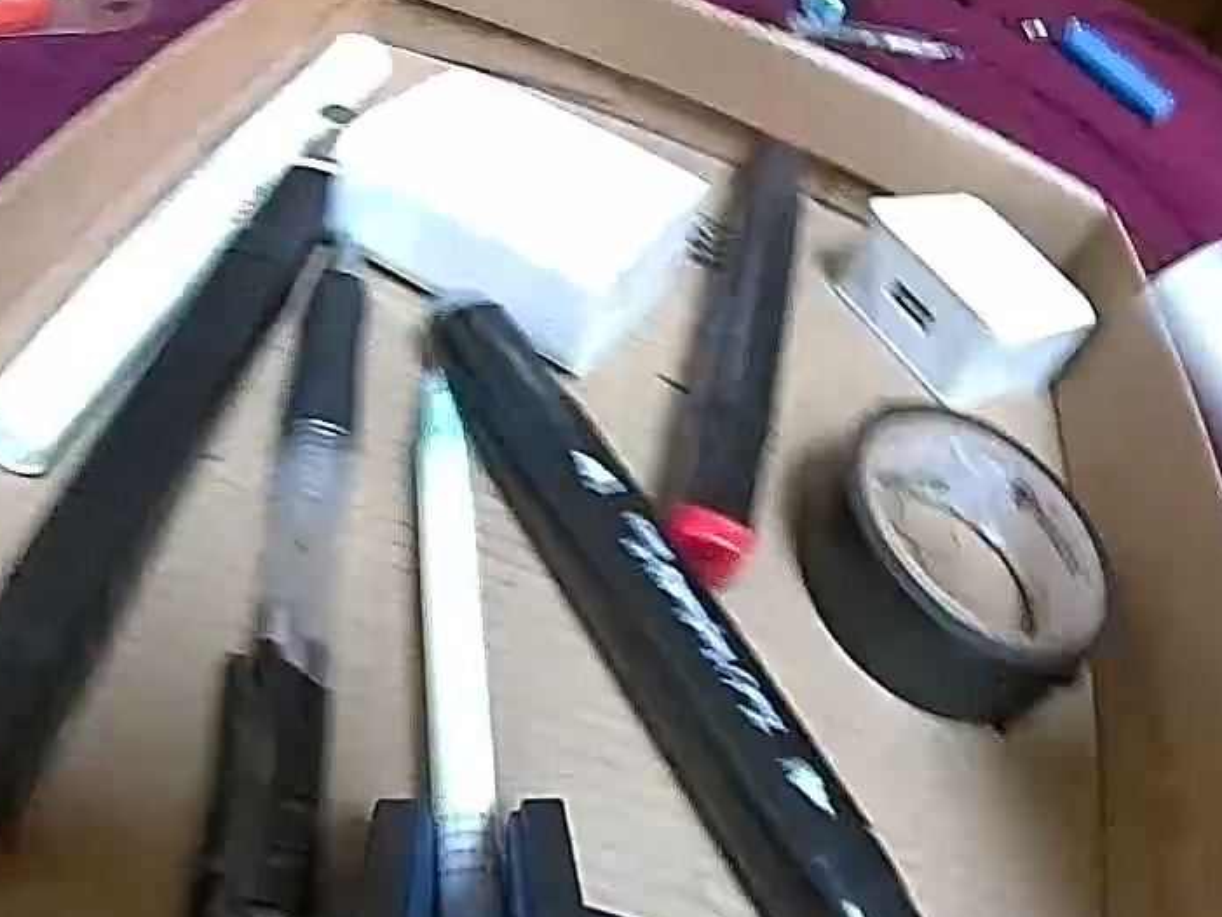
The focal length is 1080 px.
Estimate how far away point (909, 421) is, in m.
0.182
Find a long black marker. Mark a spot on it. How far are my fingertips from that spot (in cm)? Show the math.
Where the fingertips would meet: at (467, 829), depth ≈ 13.1 cm
Long black marker: at (705, 703), depth ≈ 13.7 cm
Ahead = object depth − fingertip depth = 13.7 − 13.1 = 0.6 cm
Right of the fingertips ≈ 3.1 cm
Down from the fingertips ≈ -1.5 cm
Distance = √(ahead² + right² + down²) = √(0.6² + 3.1² + (-1.5)²) = 3.5 cm
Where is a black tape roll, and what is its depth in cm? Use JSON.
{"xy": [975, 563], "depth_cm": 18.7}
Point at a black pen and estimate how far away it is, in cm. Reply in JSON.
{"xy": [286, 633], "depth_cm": 14.1}
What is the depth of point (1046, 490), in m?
0.182
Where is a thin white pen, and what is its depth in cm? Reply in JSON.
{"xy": [461, 633], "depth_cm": 14.6}
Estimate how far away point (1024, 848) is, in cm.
15.2
